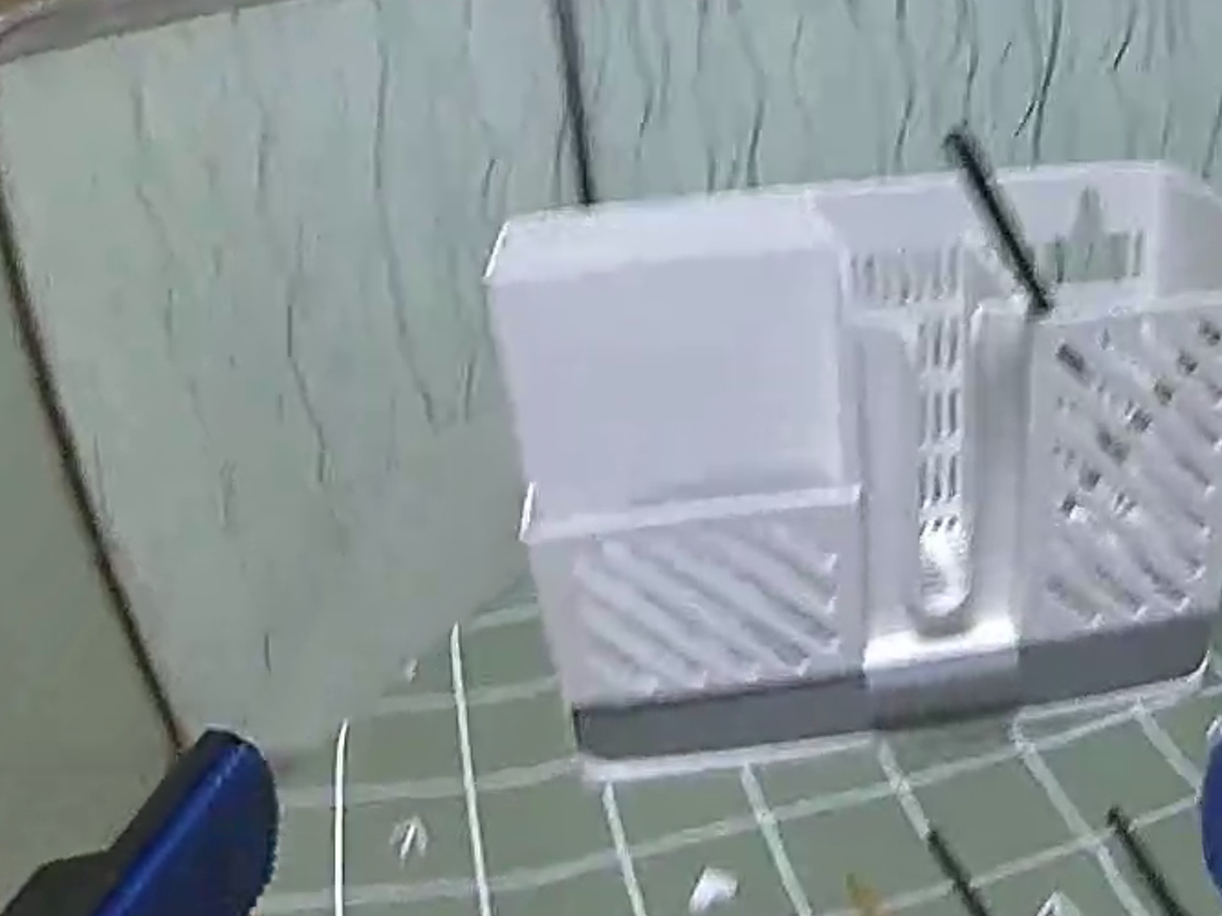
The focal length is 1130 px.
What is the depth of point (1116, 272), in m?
0.401
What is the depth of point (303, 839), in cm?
35.7
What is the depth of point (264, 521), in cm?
81.2
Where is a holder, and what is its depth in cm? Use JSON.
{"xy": [880, 469], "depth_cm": 34.5}
